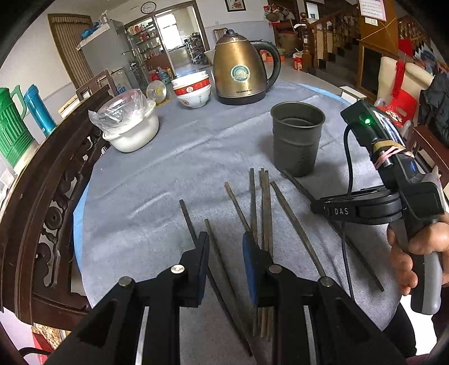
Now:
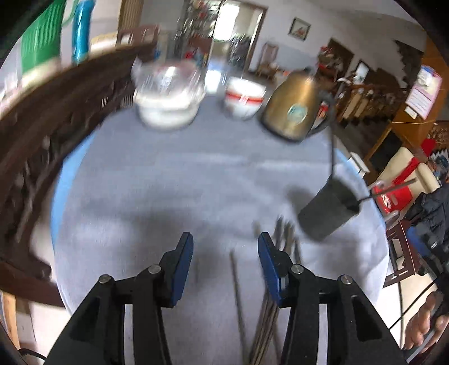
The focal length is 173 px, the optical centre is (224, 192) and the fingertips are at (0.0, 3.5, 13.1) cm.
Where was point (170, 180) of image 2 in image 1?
[150, 183]
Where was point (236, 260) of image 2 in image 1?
[213, 225]
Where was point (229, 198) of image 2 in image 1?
[201, 173]
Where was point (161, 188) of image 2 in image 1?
[144, 192]
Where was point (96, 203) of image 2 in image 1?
[102, 227]
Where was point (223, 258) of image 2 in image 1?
[202, 226]
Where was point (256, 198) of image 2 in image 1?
[225, 162]
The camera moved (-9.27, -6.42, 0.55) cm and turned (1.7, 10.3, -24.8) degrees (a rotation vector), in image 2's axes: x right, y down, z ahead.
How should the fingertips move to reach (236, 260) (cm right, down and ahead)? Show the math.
Same point in image 1: (213, 225)
Lens distortion: small
With the camera's turn undone = (213, 225) rotated by (-1.7, -10.3, 24.8) degrees = (167, 217)
Parallax in x = 167 − 236 = -69 px
Pixels from centre = 167 − 224 = -57 px
Depth = (focal length × move right − pixels from centre × move ahead) / parallax = (173 × (-9.27) − (-57) × 0.55) / (-69) = (-1603.71 − (-31.35)) / (-69) = -1572.36 / (-69) = 22.8 cm
Right of the camera ≈ 1.7 cm
Down from the camera ≈ 9.5 cm
From the fingertips = (right, down, depth) − fingertips = (1.7, 9.5, 22.8) − (0.0, 3.5, 13.1) = (1.7, 6.0, 9.7) cm
Would closing now pinch that exact spot? no
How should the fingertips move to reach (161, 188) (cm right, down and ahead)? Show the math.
Same point in image 1: (144, 192)
Lens distortion: too large to triangulate
Estimated depth ≈ 28.4 cm
Right of the camera ≈ -10.9 cm
Down from the camera ≈ -0.8 cm
From the fingertips = (right, down, depth) − fingertips = (-10.9, -0.8, 28.4) − (0.0, 3.5, 13.1) = (-10.9, -4.3, 15.3) cm
Would closing now pinch that exact spot? no
